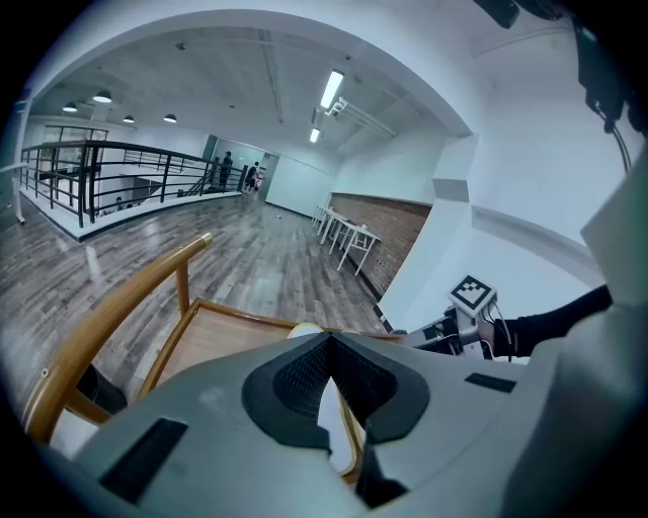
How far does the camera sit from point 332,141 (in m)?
4.538

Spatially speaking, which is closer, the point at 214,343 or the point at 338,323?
the point at 214,343

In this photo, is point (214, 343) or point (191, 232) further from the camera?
point (191, 232)

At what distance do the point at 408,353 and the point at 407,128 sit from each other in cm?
346.4

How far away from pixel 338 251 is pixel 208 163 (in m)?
3.788

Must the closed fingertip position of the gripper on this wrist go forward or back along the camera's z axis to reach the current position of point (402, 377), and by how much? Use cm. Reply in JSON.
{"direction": "back", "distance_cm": 5.2}

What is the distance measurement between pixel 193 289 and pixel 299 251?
1774 mm

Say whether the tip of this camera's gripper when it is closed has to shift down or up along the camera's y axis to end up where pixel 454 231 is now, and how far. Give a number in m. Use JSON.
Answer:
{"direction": "up", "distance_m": 0.297}

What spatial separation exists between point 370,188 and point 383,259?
63.46 inches

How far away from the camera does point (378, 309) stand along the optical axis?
175.1 centimetres

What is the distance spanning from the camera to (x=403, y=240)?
195.8 centimetres

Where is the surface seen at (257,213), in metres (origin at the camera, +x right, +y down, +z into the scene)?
(-1.917, -1.246, 3.956)

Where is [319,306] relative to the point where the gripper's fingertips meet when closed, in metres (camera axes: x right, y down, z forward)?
(-0.085, 0.423, 1.400)

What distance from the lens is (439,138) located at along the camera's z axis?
1436mm

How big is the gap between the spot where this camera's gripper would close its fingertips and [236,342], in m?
0.239

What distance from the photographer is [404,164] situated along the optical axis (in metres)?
2.063

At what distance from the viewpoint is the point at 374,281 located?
7.480 feet

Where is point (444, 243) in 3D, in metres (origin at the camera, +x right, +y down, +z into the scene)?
(1.056, -0.140, 1.180)

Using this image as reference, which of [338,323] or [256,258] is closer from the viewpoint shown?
[338,323]

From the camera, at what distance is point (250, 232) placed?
254.9 cm

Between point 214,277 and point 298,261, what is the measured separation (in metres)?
1.200

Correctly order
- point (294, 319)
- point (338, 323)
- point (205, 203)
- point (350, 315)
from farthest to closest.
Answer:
point (205, 203) → point (350, 315) → point (338, 323) → point (294, 319)

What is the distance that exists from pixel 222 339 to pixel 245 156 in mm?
6103

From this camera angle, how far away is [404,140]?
7.054ft

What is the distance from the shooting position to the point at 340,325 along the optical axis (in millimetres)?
1365

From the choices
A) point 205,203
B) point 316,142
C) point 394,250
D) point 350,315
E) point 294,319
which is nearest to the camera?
point 294,319

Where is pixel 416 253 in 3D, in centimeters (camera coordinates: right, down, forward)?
(93.0, -5.7, 146.9)
